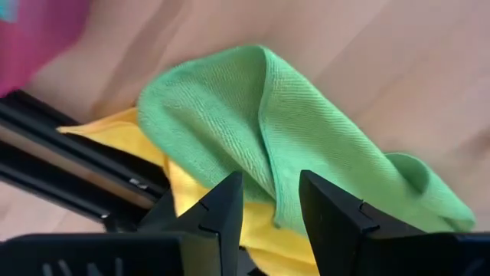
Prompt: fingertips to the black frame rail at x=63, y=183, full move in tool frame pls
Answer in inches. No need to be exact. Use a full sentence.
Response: The TCP reaches the black frame rail at x=63, y=183 after a tool-frame translation of 7 in to the left, 2 in down and 4 in forward.

